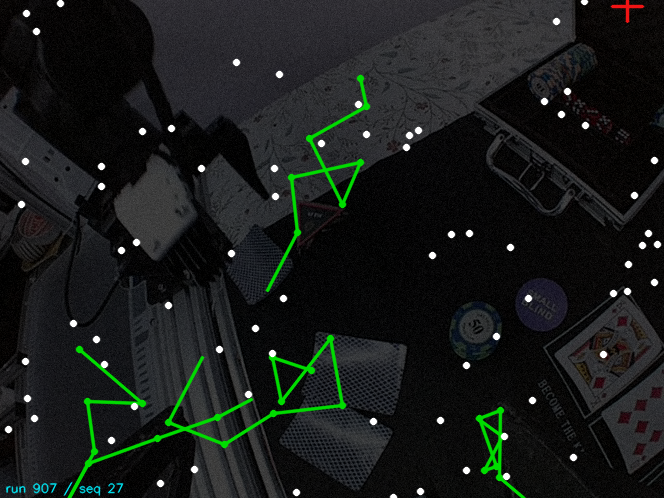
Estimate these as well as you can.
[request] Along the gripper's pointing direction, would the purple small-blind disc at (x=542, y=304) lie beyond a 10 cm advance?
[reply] Yes
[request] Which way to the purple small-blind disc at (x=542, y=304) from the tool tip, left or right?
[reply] Easy: right.
